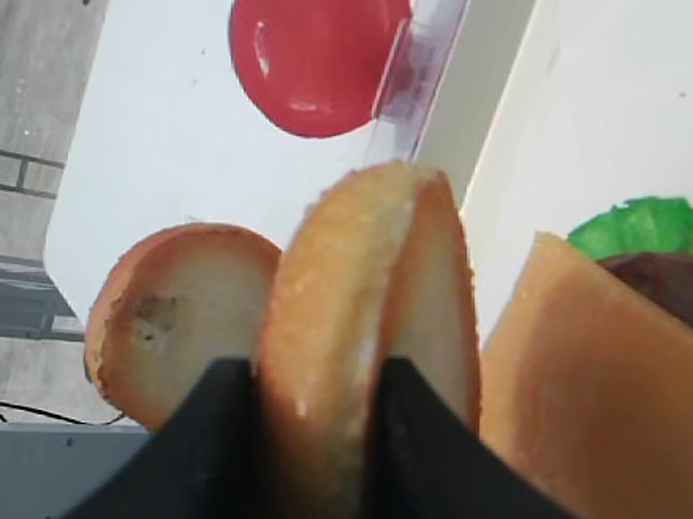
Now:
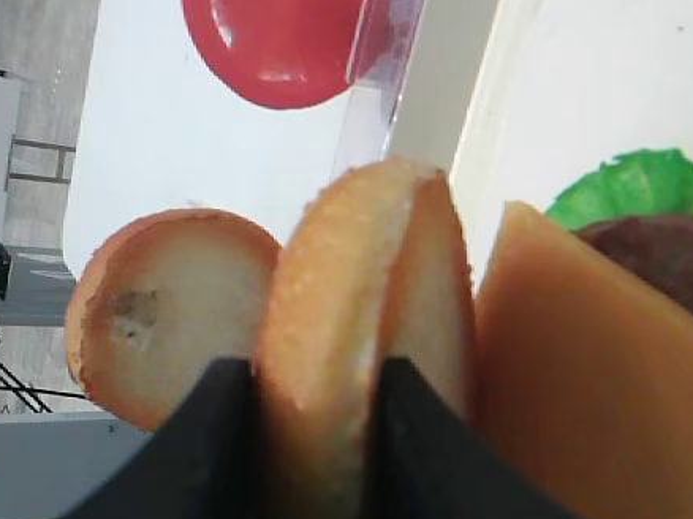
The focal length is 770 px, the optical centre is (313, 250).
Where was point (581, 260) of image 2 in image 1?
[603, 286]
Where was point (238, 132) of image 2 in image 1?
[245, 155]
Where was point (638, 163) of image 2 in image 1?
[646, 208]
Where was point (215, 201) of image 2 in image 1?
[217, 219]
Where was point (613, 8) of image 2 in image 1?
[622, 72]
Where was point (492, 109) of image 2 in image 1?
[505, 152]
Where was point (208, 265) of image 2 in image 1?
[225, 276]
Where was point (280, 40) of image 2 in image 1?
[312, 74]
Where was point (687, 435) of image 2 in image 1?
out of view
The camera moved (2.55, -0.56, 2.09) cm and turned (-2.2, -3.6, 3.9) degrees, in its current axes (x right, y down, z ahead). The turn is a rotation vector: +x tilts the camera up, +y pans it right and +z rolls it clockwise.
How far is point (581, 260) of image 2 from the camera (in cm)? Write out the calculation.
In image 1: (603, 286)
Lens distortion: small
Without the rotation = (603, 286) rotated by (2.2, 3.6, -3.9) degrees = (660, 235)
Parallax in x = 660 - 581 = 79 px
Pixels from centre = 660 - 313 = 347 px
Depth = (focal length * move right - pixels from centre * move ahead) / parallax = (770 * 2.55 - 347 * 2.09) / 79 = (1963.5 - 725.23) / 79 = 1238.27 / 79 = 15.7 cm
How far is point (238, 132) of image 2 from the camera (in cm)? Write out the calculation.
In image 1: (245, 155)
Lens distortion: small
Without the rotation = (245, 155) rotated by (2.2, 3.6, -3.9) degrees = (286, 128)
Parallax in x = 286 - 238 = 48 px
Pixels from centre = 286 - 313 = -27 px
Depth = (focal length * move right - pixels from centre * move ahead) / parallax = (770 * 2.55 - (-27) * 2.09) / 48 = (1963.5 - (-56.43)) / 48 = 2019.93 / 48 = 42.1 cm
